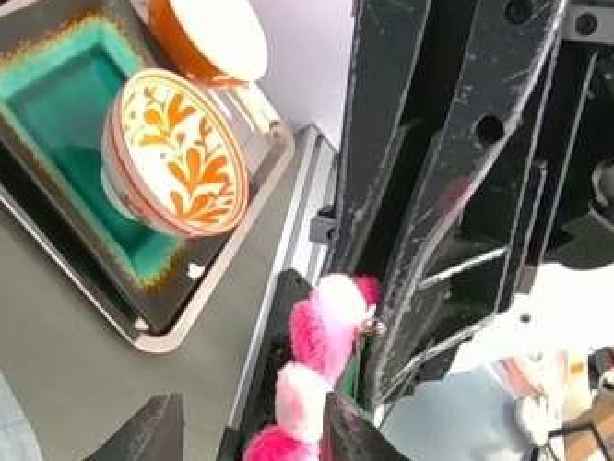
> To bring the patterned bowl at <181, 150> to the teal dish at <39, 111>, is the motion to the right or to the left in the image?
left
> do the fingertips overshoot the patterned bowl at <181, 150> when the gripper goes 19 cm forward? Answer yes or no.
No
